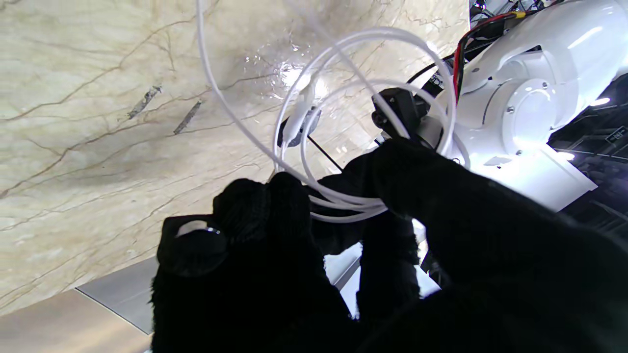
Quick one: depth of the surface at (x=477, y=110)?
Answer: 9.7 inches
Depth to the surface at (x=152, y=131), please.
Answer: 10.9 inches
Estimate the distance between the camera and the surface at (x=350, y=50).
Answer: 16.6 inches
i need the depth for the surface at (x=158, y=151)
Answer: 12.0 inches
